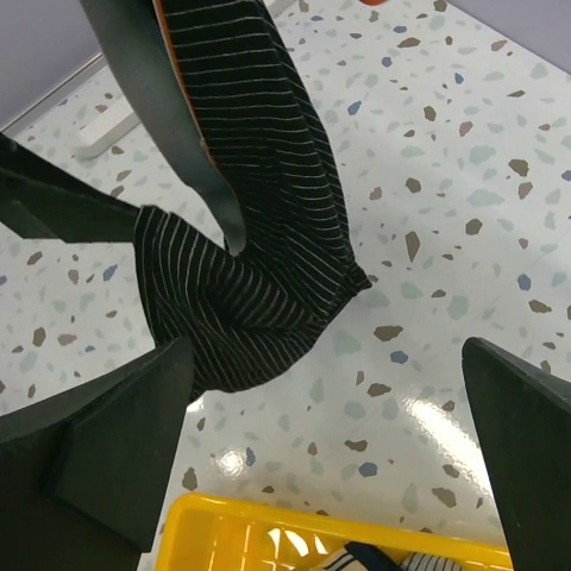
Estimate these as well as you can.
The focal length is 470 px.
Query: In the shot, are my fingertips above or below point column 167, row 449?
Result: The fingertips appear above point column 167, row 449 in the shot.
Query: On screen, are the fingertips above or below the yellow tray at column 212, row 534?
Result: The fingertips appear above the yellow tray at column 212, row 534 in the image.
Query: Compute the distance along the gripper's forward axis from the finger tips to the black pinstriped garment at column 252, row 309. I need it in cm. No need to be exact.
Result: Still 6 centimeters.
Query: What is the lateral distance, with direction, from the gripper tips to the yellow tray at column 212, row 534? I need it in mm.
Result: 100 millimeters to the left or so.
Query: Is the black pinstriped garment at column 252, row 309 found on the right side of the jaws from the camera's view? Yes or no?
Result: No.
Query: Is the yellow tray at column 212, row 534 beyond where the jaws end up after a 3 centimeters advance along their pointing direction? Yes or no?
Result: No.
